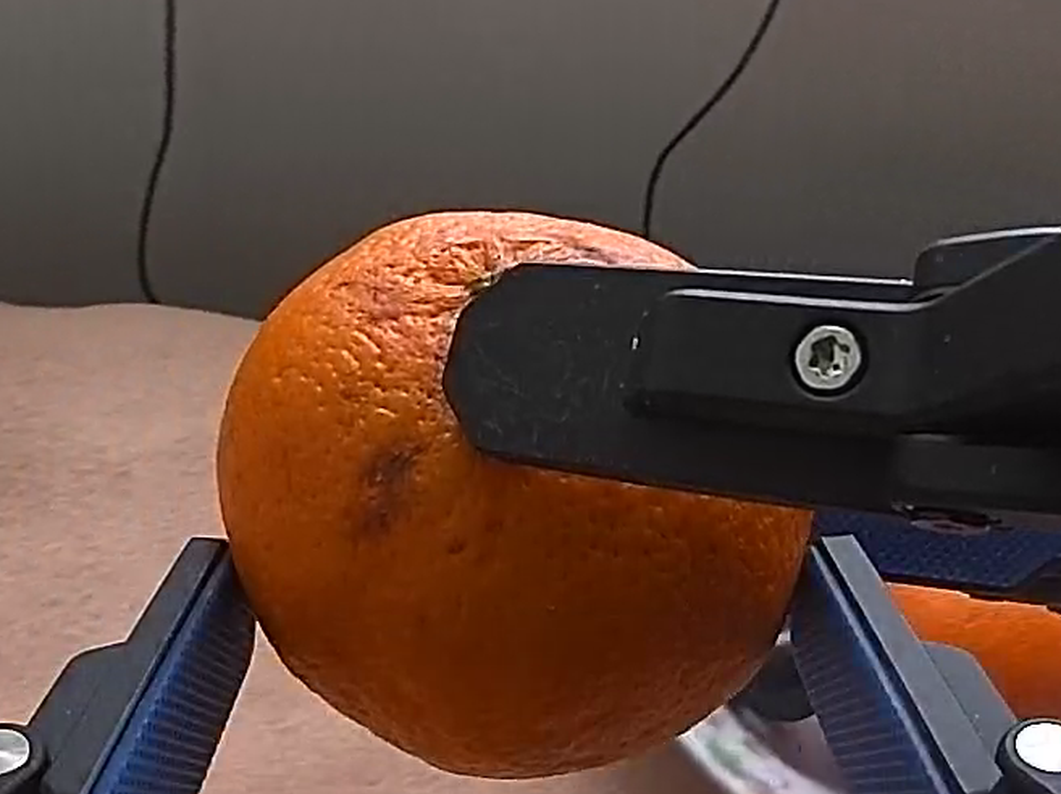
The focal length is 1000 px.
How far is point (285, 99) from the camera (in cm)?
41.5
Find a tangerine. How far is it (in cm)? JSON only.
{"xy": [511, 622], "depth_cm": 9.3}
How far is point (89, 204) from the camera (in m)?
0.425
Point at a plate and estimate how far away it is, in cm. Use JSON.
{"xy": [780, 768], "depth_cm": 20.0}
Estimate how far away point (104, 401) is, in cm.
27.4
